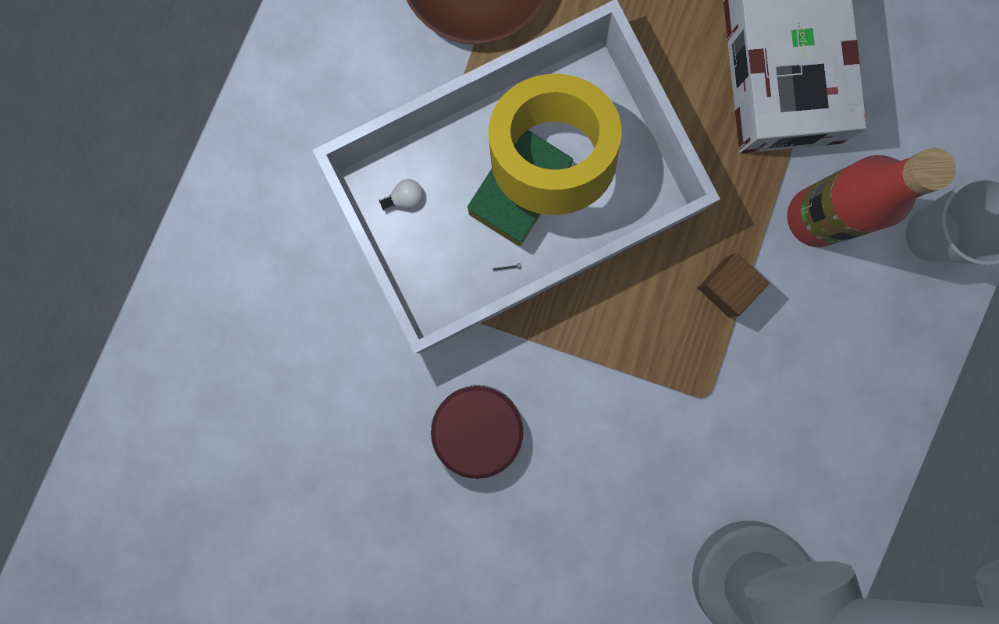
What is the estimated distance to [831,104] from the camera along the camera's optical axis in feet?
2.642

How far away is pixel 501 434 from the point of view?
2.699 feet

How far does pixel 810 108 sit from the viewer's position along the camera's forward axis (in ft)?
2.641

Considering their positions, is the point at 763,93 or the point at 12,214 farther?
the point at 12,214

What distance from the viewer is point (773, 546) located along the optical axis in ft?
2.688

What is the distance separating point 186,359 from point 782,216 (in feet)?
1.929

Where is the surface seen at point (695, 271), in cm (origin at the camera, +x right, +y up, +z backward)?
(18.8, 3.9, -86.1)

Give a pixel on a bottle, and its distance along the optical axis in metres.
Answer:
(866, 196), 0.705 metres

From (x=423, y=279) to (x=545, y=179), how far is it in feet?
0.567

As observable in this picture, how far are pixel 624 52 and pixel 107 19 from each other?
115.0cm

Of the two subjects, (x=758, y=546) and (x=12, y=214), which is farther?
(x=12, y=214)

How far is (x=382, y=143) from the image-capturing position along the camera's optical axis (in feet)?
2.768

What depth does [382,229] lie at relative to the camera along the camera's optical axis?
33.83 inches

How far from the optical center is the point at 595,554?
853 mm

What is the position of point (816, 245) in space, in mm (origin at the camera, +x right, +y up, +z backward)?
(301, 63, -853)

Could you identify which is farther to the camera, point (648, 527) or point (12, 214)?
point (12, 214)

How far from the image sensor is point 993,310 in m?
1.571

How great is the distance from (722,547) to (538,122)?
42.2 cm
